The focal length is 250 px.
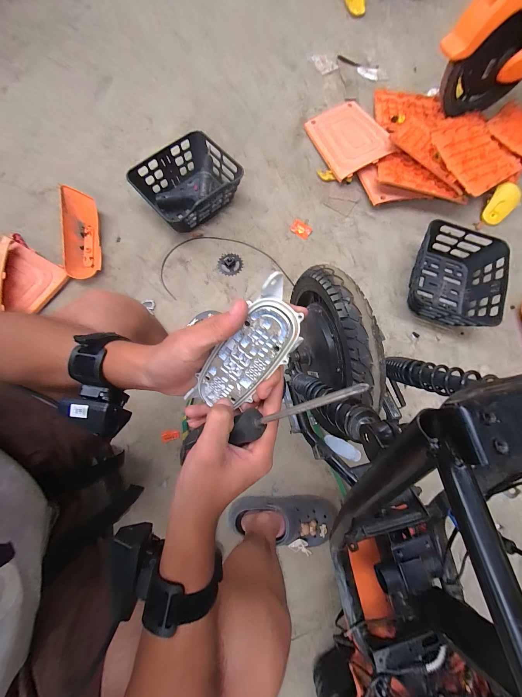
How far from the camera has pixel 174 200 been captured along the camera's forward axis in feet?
2.929

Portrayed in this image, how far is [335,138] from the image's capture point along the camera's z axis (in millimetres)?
1001

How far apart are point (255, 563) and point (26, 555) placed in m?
0.290

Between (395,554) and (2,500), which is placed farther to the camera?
(395,554)

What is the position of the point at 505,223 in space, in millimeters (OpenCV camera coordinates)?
(935, -478, 963)

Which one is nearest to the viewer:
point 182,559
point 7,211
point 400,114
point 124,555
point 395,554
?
point 182,559

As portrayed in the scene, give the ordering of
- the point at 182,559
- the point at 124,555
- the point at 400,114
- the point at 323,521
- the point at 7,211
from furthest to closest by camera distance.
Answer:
the point at 400,114, the point at 7,211, the point at 323,521, the point at 124,555, the point at 182,559

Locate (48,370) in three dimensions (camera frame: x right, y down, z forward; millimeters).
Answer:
(-222, 23, 264)

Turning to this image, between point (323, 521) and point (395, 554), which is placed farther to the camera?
point (323, 521)

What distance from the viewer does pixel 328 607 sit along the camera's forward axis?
2.149 ft

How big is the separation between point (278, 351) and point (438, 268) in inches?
38.38

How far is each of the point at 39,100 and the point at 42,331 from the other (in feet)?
4.889

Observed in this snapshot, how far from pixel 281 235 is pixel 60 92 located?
1.208 meters

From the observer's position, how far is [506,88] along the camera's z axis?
1008 mm

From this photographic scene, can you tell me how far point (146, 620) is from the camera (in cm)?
20.3

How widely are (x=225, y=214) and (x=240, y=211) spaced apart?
0.057 metres

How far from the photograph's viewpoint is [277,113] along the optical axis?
1.060m

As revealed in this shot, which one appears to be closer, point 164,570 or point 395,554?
point 164,570

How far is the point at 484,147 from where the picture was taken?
0.944 meters

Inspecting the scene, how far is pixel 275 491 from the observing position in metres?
0.699

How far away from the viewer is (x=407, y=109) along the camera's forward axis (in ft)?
3.426

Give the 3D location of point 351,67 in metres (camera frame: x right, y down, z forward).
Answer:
(0.410, -1.273, 1.143)

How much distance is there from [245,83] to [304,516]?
165.6 centimetres
